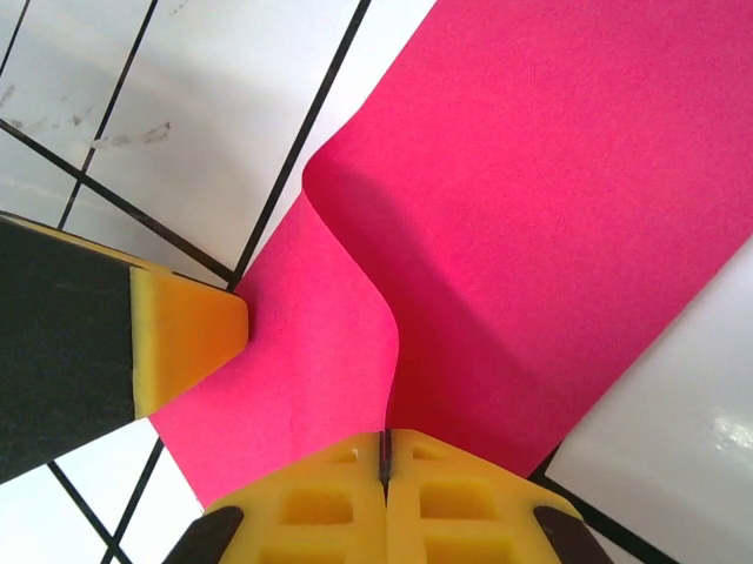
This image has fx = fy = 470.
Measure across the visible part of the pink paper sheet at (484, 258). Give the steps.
Actual size ≈ 9.5 cm
Endpoints: (333, 138), (624, 370)
Size in the image = √((624 − 333)² + (370 − 138)²) = 372 px
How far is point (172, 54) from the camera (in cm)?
17.4
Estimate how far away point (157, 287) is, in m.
0.106
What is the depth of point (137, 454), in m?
0.156
